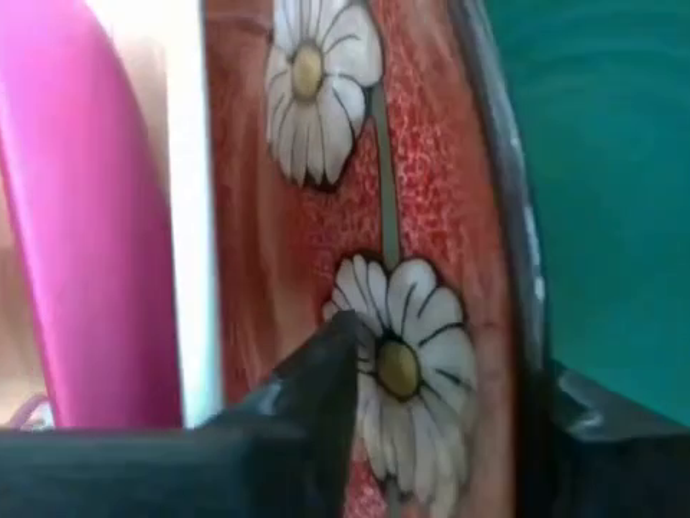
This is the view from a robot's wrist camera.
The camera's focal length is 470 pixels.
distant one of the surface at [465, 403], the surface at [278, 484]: surface at [465, 403]
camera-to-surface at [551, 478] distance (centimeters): 6.1
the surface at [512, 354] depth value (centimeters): 6.9
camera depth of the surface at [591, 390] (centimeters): 6.6
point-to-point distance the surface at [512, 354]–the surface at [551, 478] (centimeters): 1.7
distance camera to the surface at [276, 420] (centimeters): 6.0
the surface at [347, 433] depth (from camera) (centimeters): 8.4
